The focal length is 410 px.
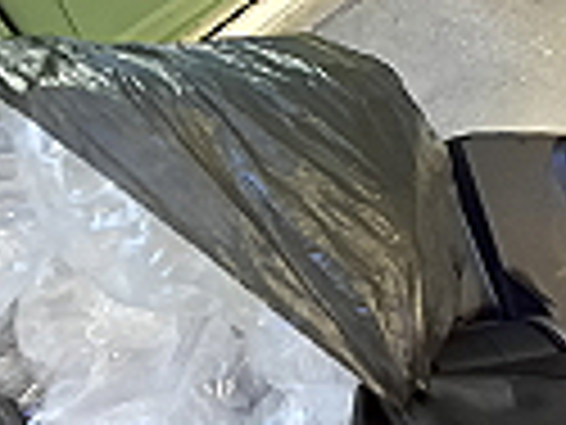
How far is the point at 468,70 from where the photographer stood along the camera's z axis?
887 millimetres

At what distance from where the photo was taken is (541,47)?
0.88 m

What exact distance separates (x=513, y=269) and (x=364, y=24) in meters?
0.69

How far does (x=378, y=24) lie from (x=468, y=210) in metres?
0.60

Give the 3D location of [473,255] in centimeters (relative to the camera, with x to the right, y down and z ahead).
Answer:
(23.7, 5.4, 49.6)

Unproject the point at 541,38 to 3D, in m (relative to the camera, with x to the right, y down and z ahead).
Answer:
(0.581, -0.393, 0.886)

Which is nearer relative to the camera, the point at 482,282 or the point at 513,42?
the point at 482,282

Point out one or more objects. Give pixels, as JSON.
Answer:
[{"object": "trash bag", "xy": [260, 192]}]

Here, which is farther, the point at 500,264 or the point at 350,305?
the point at 500,264

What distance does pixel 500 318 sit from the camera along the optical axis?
0.47 metres

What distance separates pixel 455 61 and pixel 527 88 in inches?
6.64

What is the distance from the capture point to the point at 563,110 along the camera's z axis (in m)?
0.85

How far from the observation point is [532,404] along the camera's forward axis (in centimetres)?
14.4

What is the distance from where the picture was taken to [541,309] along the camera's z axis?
464 millimetres

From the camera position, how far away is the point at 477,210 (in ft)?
1.68

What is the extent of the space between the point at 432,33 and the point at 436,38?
15 mm

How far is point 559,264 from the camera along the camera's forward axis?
0.49m

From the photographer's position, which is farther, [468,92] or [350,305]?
[468,92]
